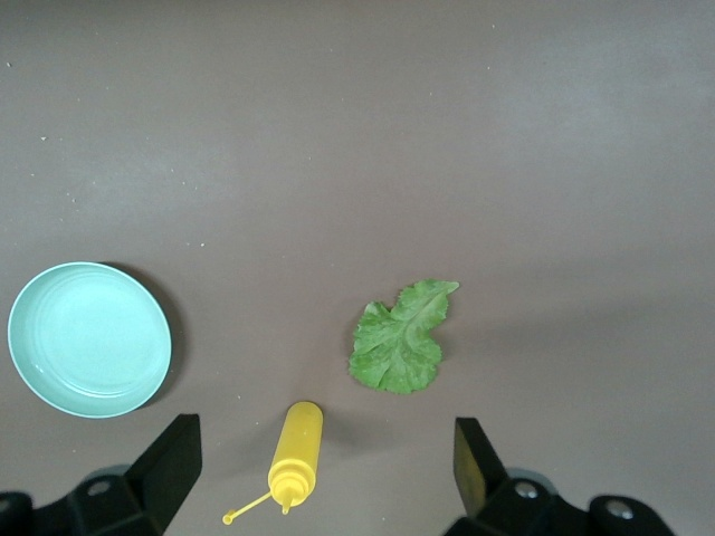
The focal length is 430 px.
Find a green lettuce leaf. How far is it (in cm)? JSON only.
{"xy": [396, 356], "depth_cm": 54.3}
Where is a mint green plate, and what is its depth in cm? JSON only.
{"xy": [87, 332], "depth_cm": 54.4}
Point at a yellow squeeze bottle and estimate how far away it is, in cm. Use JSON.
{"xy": [294, 468], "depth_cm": 42.4}
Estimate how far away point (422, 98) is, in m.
0.506
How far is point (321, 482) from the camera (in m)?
0.581
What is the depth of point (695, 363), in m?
0.555
